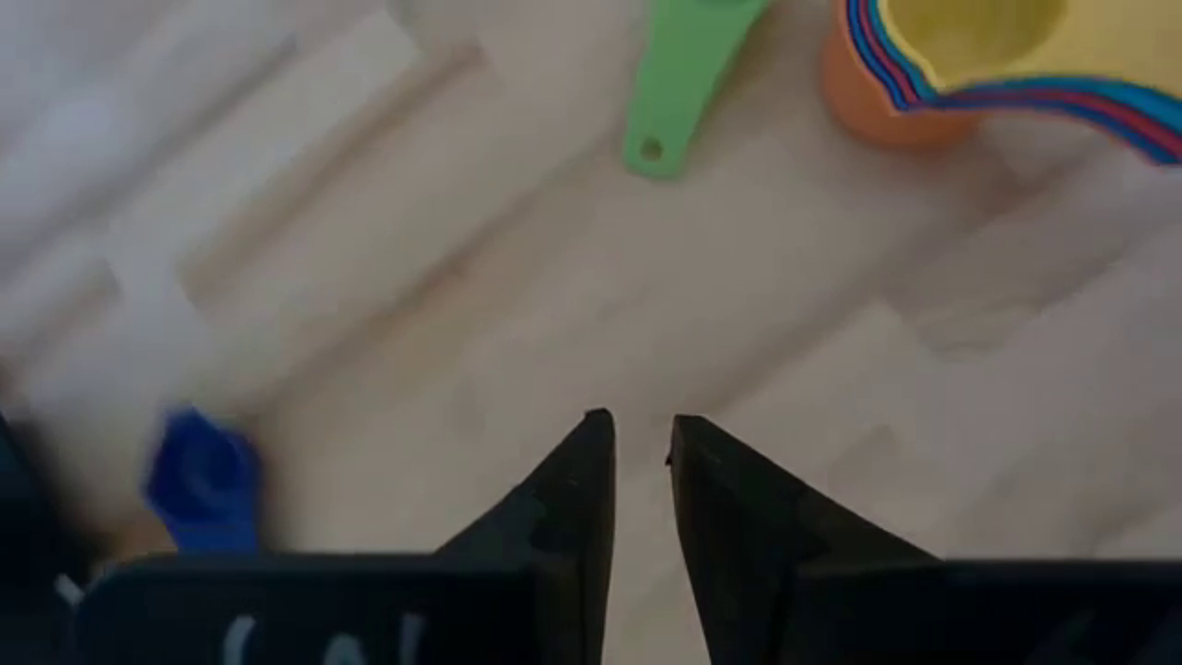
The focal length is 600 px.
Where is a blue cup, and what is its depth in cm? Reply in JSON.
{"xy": [204, 481], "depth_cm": 29.6}
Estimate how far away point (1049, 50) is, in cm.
19.8
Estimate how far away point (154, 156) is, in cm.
31.9
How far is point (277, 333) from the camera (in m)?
0.306
